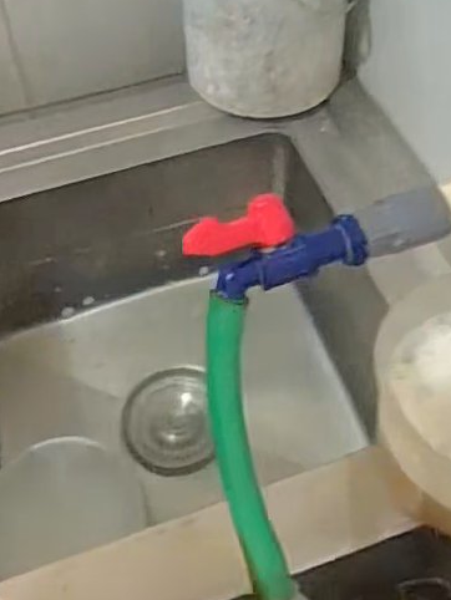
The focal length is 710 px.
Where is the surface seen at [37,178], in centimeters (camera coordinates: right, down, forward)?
(-19.7, -12.9, 73.2)

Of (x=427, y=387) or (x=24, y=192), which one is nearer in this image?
(x=427, y=387)

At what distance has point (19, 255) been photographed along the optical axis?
79.6 centimetres

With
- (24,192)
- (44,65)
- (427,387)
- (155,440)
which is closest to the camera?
(427,387)

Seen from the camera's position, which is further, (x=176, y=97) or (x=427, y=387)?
(x=176, y=97)

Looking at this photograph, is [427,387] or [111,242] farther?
[111,242]

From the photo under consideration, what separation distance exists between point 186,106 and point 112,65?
20.4cm

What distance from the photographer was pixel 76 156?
0.75m

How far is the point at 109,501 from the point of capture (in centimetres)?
79.9

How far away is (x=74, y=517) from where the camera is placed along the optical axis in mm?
793

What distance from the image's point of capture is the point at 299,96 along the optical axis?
74.3 cm

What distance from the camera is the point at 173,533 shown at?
0.55m

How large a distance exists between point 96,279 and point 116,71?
0.945 feet

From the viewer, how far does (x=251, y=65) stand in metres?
0.70

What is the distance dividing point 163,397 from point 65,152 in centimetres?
30.0

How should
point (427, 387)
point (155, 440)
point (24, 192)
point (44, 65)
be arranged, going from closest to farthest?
1. point (427, 387)
2. point (24, 192)
3. point (155, 440)
4. point (44, 65)

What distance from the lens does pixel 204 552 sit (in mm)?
545

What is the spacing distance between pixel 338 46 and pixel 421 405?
401mm

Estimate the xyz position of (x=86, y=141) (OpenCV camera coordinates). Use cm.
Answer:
(-15.1, -17.3, 75.0)

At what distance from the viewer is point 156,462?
0.81m

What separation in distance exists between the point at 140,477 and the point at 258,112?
0.41m

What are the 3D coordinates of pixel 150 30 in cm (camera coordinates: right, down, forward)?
(-9.5, -33.8, 84.5)

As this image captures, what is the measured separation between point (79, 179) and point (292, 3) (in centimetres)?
28.5
